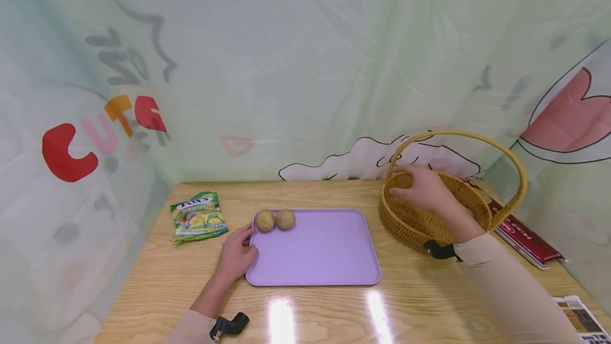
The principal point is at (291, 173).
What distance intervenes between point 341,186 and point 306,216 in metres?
0.170

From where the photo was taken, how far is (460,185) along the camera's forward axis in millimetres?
628

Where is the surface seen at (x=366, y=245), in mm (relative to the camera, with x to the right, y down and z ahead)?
(180, 194, 550)

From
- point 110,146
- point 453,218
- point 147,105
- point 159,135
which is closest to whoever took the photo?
point 453,218

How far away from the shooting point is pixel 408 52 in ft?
1.450

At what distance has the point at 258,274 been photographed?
512mm

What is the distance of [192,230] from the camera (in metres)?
0.578

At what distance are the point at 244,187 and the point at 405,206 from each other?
48.9cm

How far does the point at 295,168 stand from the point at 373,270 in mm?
362

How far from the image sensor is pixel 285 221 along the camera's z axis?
1.927 feet

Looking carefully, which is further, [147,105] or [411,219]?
[411,219]

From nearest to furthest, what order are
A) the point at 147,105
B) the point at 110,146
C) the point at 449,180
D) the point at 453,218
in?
the point at 453,218, the point at 110,146, the point at 147,105, the point at 449,180

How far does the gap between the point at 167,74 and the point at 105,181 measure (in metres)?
0.260

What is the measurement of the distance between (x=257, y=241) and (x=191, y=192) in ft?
1.014

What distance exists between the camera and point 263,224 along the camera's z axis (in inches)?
22.90

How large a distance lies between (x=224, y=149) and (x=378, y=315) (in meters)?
0.537

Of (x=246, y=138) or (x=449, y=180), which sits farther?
(x=449, y=180)

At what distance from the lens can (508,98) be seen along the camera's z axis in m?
0.520

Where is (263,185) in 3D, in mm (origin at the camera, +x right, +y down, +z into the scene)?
(-93, 44, 750)

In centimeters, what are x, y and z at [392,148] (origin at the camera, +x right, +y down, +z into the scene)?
(27.3, -7.3, 61.8)

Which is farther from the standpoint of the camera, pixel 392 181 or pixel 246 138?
pixel 392 181

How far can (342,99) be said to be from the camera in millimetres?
491

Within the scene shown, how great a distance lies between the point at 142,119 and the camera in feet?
1.807
